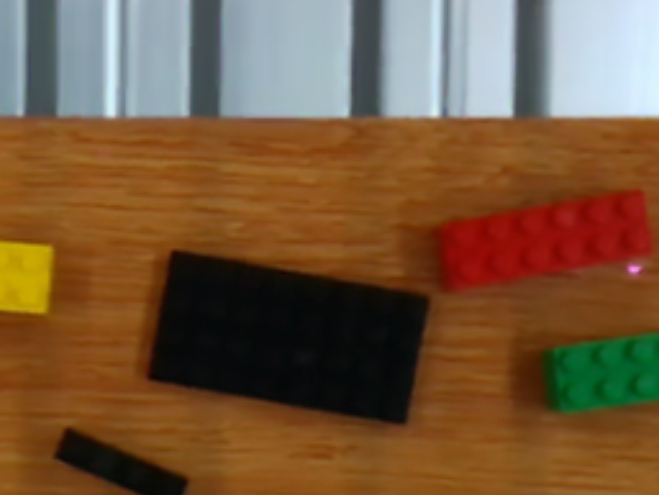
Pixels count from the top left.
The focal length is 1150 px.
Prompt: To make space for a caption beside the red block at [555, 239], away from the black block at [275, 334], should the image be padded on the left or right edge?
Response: Right.

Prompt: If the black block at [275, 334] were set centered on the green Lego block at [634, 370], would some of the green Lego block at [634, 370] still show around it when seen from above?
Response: No.

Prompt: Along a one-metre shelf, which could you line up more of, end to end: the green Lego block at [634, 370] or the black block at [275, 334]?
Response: The green Lego block.

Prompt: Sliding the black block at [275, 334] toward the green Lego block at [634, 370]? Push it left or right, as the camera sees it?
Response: Right.

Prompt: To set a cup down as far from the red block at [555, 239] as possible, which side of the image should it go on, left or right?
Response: Left.

